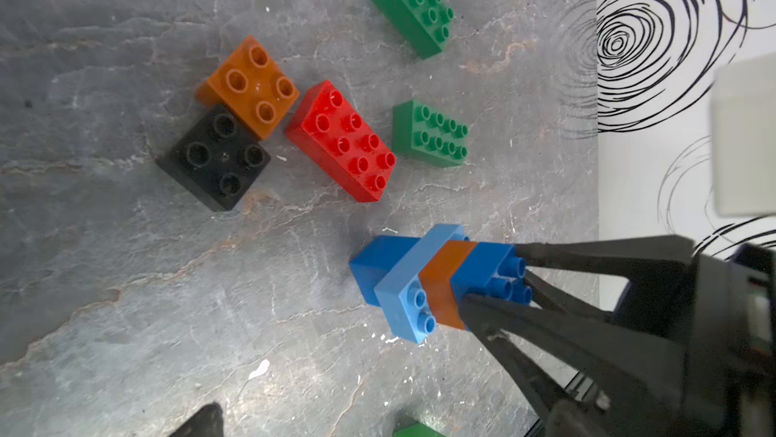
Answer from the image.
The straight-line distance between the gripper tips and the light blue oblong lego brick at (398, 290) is eight centimetres.
